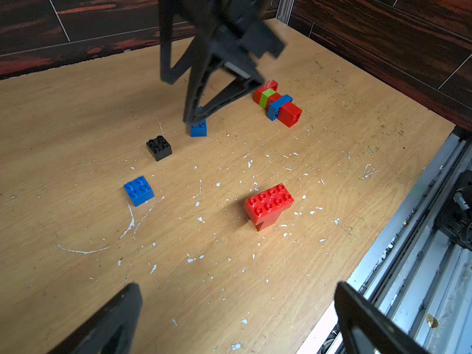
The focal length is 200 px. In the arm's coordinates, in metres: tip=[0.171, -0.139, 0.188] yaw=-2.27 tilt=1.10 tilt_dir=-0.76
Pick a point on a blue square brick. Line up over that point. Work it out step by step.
Blue square brick: at (138, 189)
Spot straight below the gripper: (213, 316)
Gap right in the image ≈ -0.123 m
Gap up in the image ≈ 0.150 m
Image right, in the arm's axes = (cos(yaw), sin(yaw)) = (cos(-2.27), sin(-2.27)) = (-0.644, -0.765)
Image up, in the arm's axes = (-sin(yaw), cos(yaw)) = (0.765, -0.644)
Move = gap right * image right + gap up * image up = -0.123 * (-0.644, -0.765) + 0.150 * (0.765, -0.644) = (0.194, -0.003) m
New position = tip + move = (0.171, -0.139) + (0.194, -0.003) = (0.365, -0.142) m
Length of the move = sqrt(0.194^2 + (-0.003)^2) = 0.194 m
Lined up before the move (within 0.02 m)? 0.194 >= 0.02, so no
